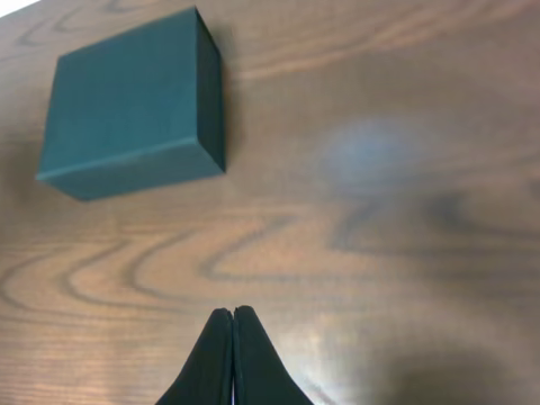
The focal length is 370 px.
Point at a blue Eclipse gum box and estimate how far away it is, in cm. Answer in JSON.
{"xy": [134, 123], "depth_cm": 38.5}
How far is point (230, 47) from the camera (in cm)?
48.8
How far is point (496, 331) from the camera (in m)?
0.283
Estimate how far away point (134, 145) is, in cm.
37.5
